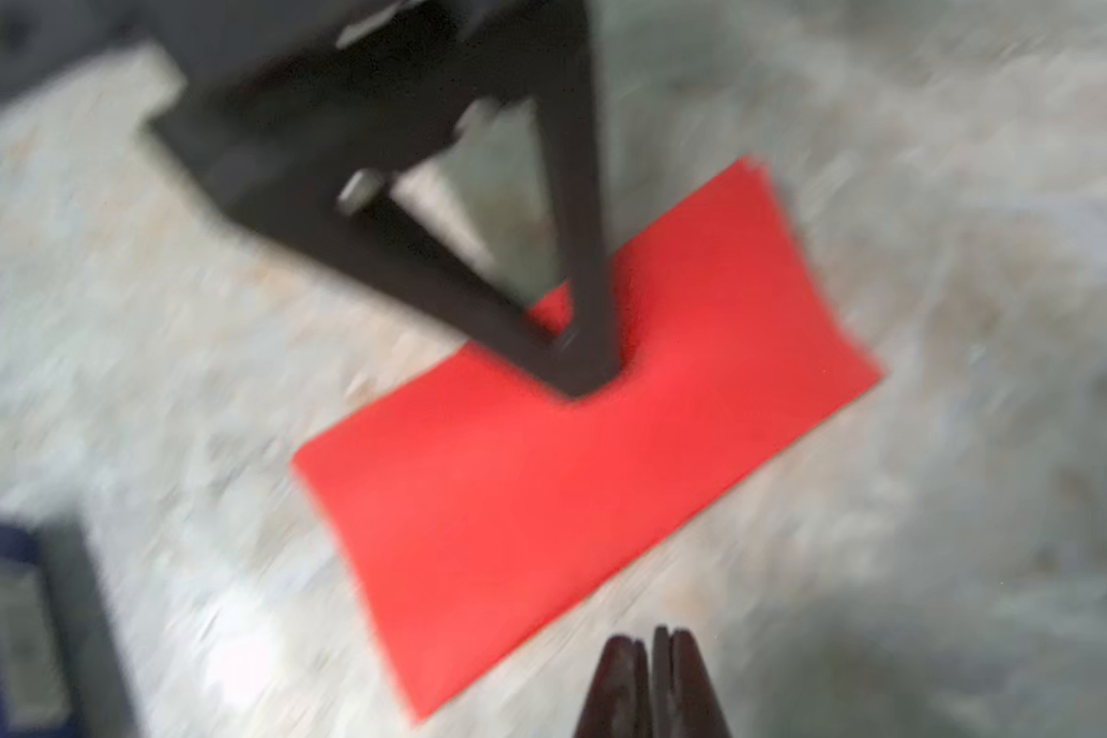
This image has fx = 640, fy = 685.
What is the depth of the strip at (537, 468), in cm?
13.8
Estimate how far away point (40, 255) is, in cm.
18.1
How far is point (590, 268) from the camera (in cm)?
12.9
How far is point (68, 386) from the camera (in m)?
0.162
